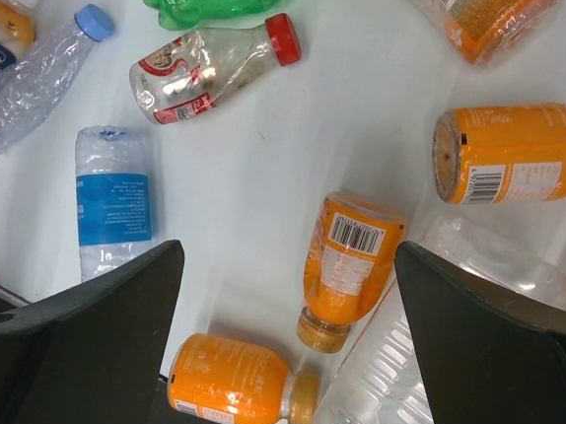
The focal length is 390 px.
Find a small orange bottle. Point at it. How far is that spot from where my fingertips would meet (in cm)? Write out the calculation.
Where the fingertips would meet: at (288, 248), depth ≈ 14.9 cm
Small orange bottle: at (537, 152), depth ≈ 21.7 cm
Forward = object depth - fingertip depth = 21.7 - 14.9 = 6.8 cm
Right of the fingertips ≈ 14.1 cm
Down from the fingertips ≈ -4.7 cm
Straight-line distance = sqrt(forward^2 + right^2 + down^2) = sqrt(6.8^2 + 14.1^2 + (-4.7)^2) = 16.3 cm
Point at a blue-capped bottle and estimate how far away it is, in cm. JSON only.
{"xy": [18, 101], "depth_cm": 46.2}
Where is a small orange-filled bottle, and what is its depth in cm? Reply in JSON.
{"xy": [235, 384], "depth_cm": 29.4}
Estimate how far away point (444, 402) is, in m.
0.103
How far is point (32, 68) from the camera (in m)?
0.459
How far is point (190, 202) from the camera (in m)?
0.378
